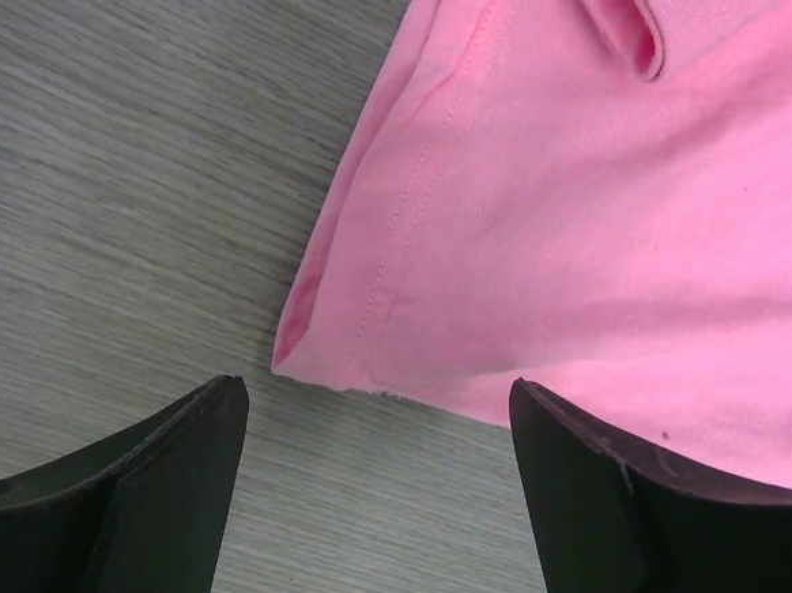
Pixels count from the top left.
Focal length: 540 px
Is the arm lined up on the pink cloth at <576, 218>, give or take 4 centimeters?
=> No
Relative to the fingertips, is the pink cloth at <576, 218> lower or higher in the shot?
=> Higher
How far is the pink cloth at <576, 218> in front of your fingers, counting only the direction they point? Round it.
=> 0.05 meters
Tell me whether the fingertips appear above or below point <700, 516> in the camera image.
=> Above
